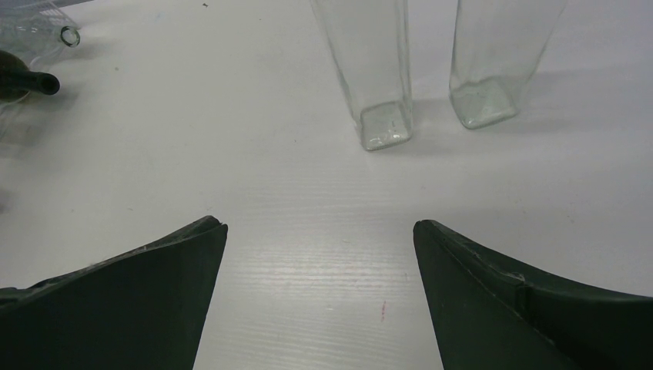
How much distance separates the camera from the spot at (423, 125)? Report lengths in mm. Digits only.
333
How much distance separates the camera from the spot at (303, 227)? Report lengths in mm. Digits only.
324
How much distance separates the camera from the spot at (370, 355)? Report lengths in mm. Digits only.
268
